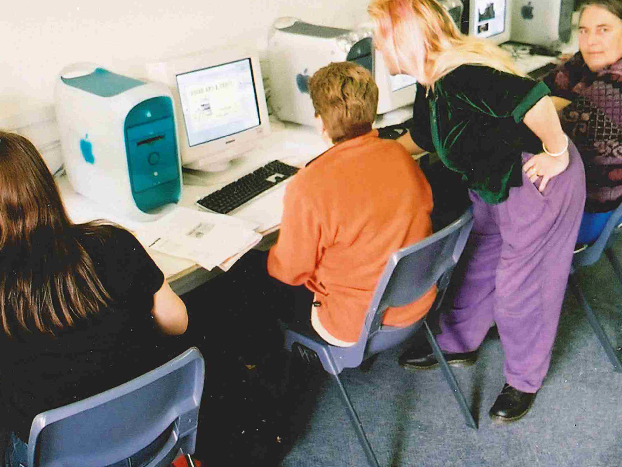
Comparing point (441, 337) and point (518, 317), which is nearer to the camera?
point (518, 317)

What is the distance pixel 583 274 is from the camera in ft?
10.1

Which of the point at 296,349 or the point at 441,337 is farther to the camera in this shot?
the point at 441,337

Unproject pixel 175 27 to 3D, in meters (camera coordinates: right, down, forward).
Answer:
(-0.52, -0.79, 2.71)

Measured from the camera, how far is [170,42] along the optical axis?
271 cm

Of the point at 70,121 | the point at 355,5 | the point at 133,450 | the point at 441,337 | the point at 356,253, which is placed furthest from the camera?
the point at 355,5

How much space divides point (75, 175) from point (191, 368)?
1045mm

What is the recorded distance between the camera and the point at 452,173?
97.9 inches

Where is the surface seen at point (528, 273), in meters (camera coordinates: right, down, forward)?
(0.67, 0.12, 2.12)

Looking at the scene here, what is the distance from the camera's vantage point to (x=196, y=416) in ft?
5.25

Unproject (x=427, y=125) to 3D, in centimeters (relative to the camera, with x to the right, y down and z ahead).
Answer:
(38, -36, 228)

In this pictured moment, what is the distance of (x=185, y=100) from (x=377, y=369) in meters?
1.18

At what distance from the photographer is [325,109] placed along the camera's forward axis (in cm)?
184

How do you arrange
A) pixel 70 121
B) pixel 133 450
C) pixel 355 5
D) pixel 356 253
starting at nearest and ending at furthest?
pixel 133 450
pixel 356 253
pixel 70 121
pixel 355 5

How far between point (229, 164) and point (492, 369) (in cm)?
123

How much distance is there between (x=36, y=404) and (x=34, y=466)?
0.45 feet

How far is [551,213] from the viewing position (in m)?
2.00

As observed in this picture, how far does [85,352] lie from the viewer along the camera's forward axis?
145cm

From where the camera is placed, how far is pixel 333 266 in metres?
1.92

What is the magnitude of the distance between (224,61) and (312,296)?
894mm

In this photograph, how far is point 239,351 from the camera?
2.32 m

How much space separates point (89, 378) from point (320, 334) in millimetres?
725

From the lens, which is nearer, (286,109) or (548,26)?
(286,109)
